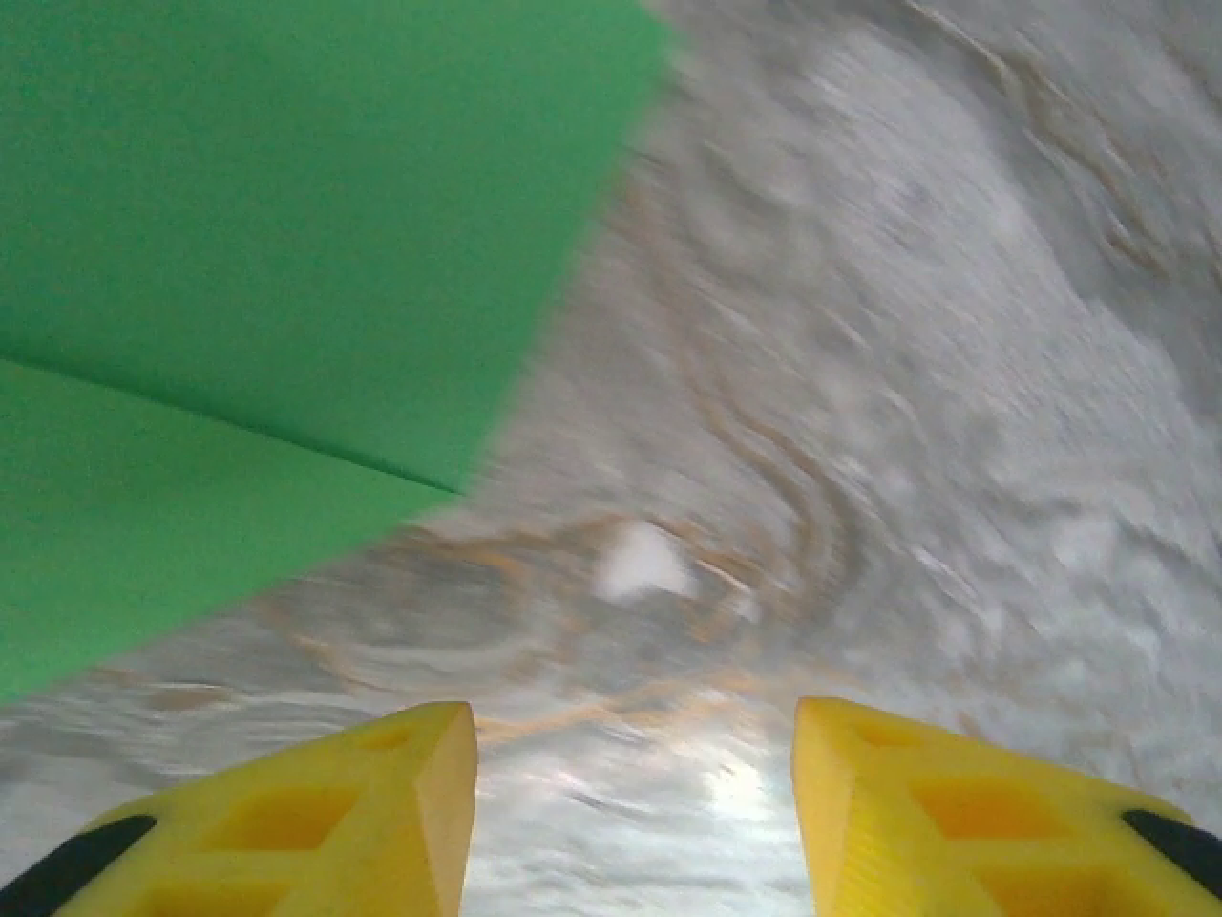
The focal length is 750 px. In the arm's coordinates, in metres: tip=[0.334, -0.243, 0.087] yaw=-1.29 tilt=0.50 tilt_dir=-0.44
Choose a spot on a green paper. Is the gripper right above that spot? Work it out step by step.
Green paper: pixel (247, 247)
Spot straight below the gripper: (517, 600)
Gap right in the image ≈ -0.049 m
Gap up in the image ≈ 0.070 m
Image right, in the arm's axes = (cos(yaw), sin(yaw)) = (cos(-1.29), sin(-1.29)) = (0.277, -0.961)
Image up, in the arm's axes = (-sin(yaw), cos(yaw)) = (0.961, 0.277)
Move = gap right × image right + gap up × image up = -0.049 × (0.277, -0.961) + 0.070 × (0.961, 0.277) = (0.054, 0.066) m
New position = tip + move = (0.334, -0.243) + (0.054, 0.066) = (0.388, -0.177) m
Length of the move = √(0.054² + 0.066²) = 0.085 m
Lined up (within 0.02 m)? 0.085 ≥ 0.02, so no
